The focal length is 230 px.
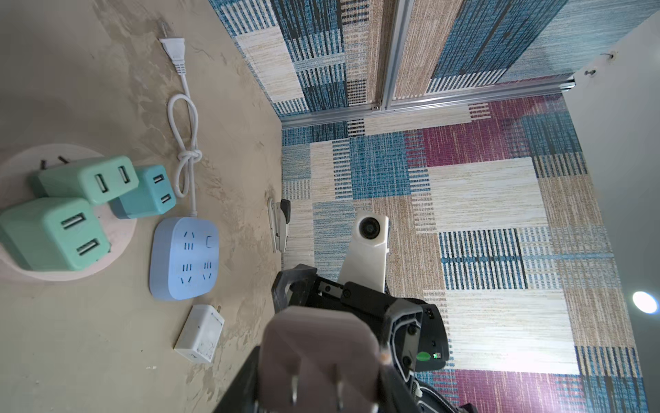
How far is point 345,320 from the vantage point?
0.282 ft

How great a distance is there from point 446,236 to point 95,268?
0.794 metres

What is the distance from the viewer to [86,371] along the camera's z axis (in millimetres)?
208

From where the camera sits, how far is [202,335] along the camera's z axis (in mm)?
317

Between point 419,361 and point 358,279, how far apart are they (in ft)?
0.387

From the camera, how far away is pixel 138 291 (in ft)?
0.858

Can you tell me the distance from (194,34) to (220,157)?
0.194 metres

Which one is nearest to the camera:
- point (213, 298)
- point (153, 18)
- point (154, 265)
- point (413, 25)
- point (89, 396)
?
point (89, 396)

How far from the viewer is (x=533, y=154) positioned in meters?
0.719

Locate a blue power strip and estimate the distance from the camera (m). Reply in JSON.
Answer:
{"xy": [184, 257], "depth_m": 0.293}

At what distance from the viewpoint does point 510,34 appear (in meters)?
0.572

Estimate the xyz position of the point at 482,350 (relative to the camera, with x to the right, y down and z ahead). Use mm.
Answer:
(470, 401, 654)

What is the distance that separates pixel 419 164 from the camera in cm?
77.8

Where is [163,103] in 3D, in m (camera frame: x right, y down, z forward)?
(-0.210, -0.123, 0.316)

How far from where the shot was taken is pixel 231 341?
0.437 meters

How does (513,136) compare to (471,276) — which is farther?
(513,136)

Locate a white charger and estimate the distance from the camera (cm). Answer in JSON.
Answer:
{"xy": [200, 332], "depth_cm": 31.4}

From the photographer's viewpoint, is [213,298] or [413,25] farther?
[413,25]

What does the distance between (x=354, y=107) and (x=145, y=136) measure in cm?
69.0
